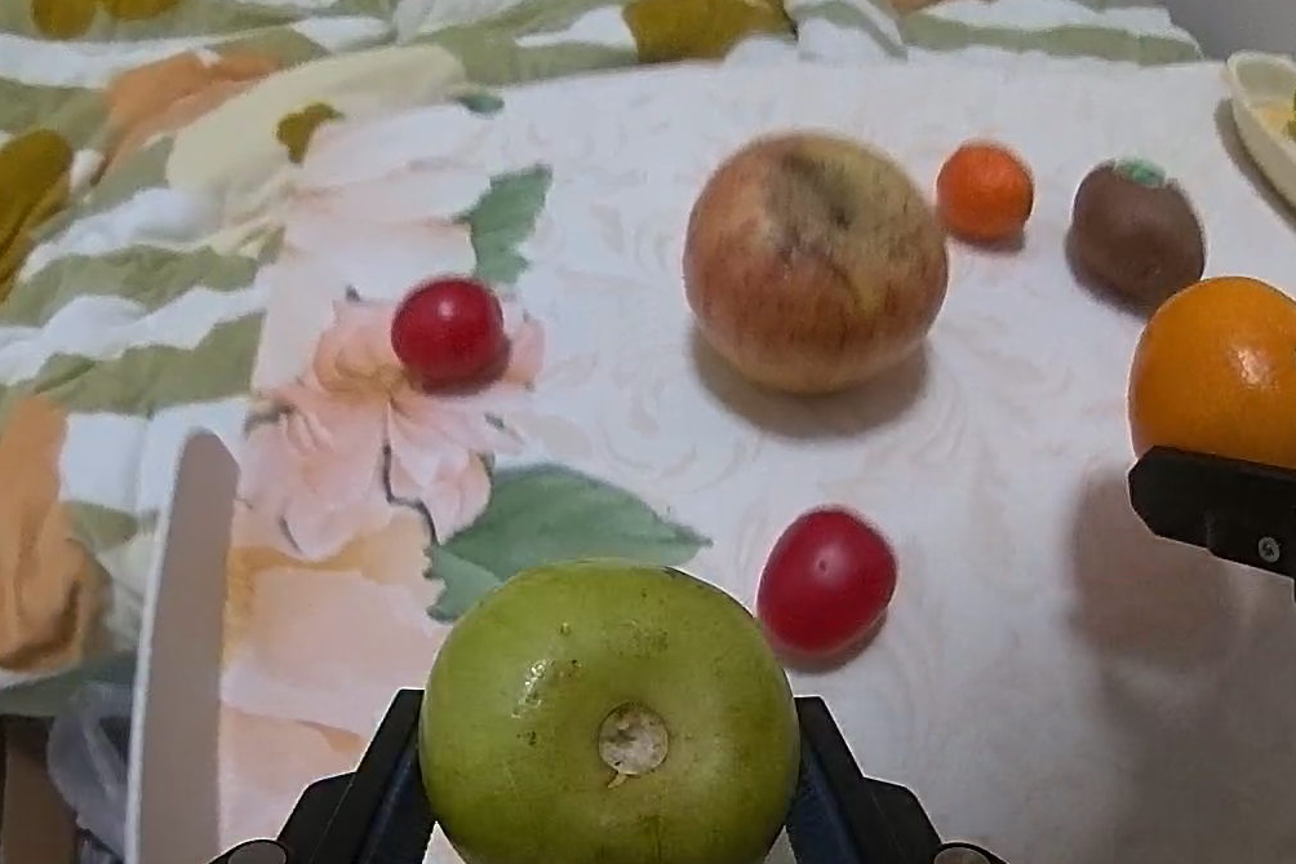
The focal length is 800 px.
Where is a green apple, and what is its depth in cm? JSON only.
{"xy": [607, 730], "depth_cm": 8.8}
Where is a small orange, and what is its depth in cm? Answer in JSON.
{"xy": [988, 187], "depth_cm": 23.4}
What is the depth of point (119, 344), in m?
0.525
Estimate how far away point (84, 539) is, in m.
0.452
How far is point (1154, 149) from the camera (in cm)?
28.9
